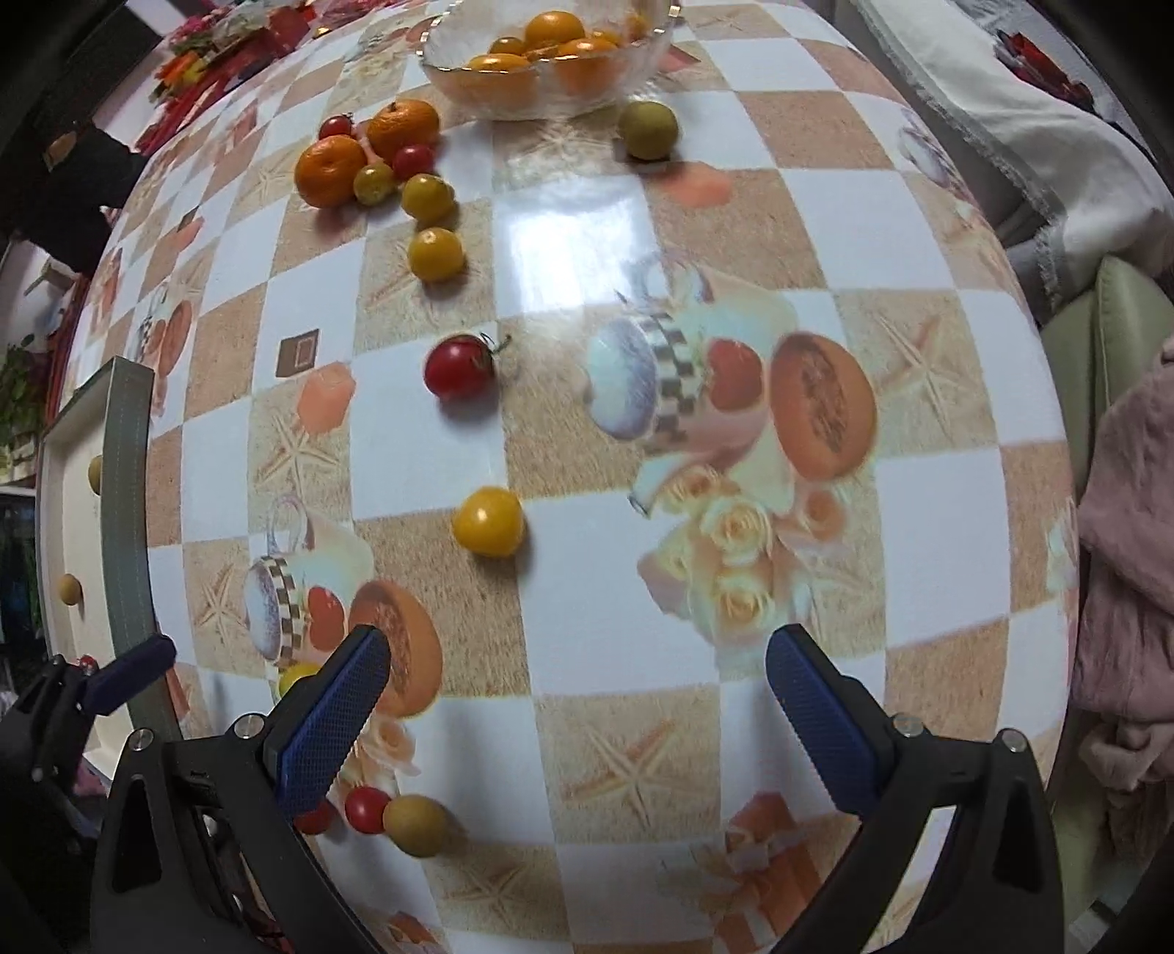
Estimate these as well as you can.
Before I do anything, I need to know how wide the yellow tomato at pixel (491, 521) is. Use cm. 2.1 centimetres
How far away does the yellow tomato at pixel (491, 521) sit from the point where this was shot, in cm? 12.8 centimetres
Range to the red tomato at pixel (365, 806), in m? 0.130 metres
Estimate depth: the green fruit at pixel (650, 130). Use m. 0.131 metres
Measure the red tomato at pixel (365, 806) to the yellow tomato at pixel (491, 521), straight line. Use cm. 12.5 centimetres
